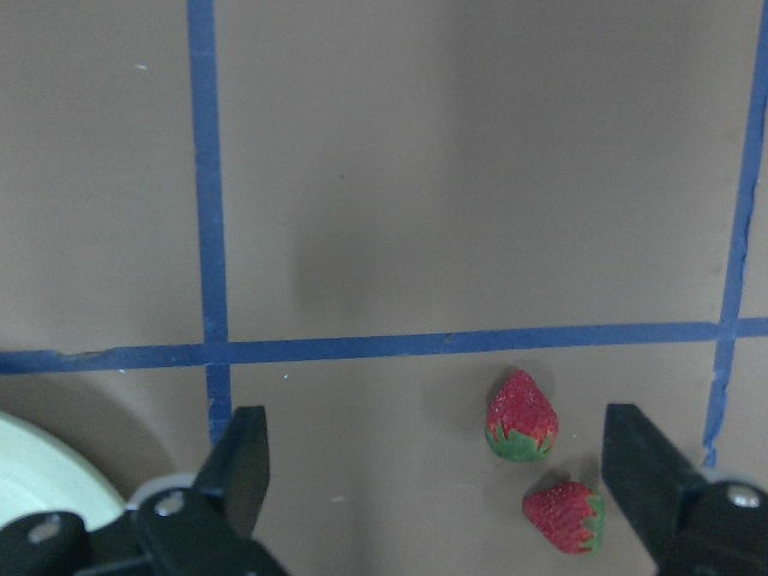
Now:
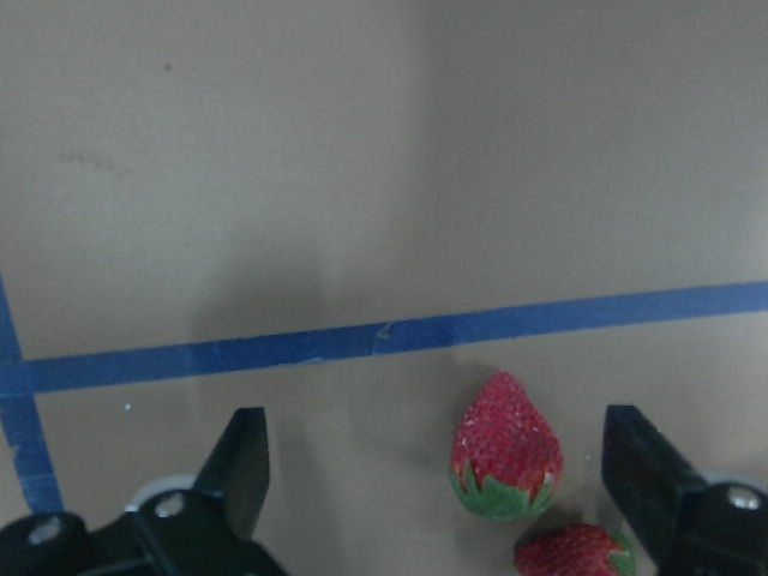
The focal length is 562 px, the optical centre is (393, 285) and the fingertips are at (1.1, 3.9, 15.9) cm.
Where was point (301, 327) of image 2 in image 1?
[397, 332]
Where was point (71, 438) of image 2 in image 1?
[248, 396]
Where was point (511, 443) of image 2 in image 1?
[527, 410]
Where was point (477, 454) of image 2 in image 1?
[505, 416]
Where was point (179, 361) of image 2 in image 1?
[321, 349]
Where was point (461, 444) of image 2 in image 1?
[494, 411]
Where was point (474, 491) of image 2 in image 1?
[503, 440]
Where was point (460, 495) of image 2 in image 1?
[493, 444]
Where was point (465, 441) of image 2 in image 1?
[497, 409]
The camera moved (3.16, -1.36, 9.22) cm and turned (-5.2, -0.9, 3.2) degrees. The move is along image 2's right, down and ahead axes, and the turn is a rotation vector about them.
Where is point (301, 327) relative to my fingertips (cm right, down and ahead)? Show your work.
Same point in image 1: (397, 332)
Lens distortion: small
Without the rotation = (397, 332) rotated by (5.2, 0.9, -3.2) degrees = (407, 280)
Parallax in x = 407 − 301 = 106 px
Pixels from centre = 407 − 393 = 14 px
Depth = (focal length × move right − pixels from centre × move ahead) / parallax = (562 × 3.16 − 14 × 9.22) / 106 = (1775.92 − 129.08) / 106 = 1646.84 / 106 = 15.5 cm
Right of the camera = (x − centre x) × depth / focal length = (301 − 393) × 15.5 / 562 = -2.5 cm
Down from the camera = (y − centre y) × depth / focal length = (327 − 285) × 15.5 / 562 = 1.2 cm
Offset = (right, down, depth) − fingertips = (-2.5, 1.2, 15.5) − (1.1, 3.9, 15.9) = (-3.6, -2.7, -0.4) cm
Between the fingers? no
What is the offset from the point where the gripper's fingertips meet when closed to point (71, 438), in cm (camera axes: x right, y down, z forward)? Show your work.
Same point in image 1: (248, 396)
Lens distortion: small
Without the rotation = (248, 396) rotated by (5.2, 0.9, -3.2) degrees = (264, 351)
Parallax in x = 264 − 71 = 193 px
Pixels from centre = 264 − 393 = -129 px
Depth = (focal length × move right − pixels from centre × move ahead) / parallax = (562 × 3.16 − (-129) × 9.22) / 193 = (1775.92 − (-1189.38)) / 193 = 2965.3 / 193 = 15.4 cm
Right of the camera = (x − centre x) × depth / focal length = (71 − 393) × 15.4 / 562 = -8.8 cm
Down from the camera = (y − centre y) × depth / focal length = (438 − 285) × 15.4 / 562 = 4.2 cm
Offset = (right, down, depth) − fingertips = (-8.8, 4.2, 15.4) − (1.1, 3.9, 15.9) = (-9.9, 0.3, -0.5) cm
Between the fingers? no
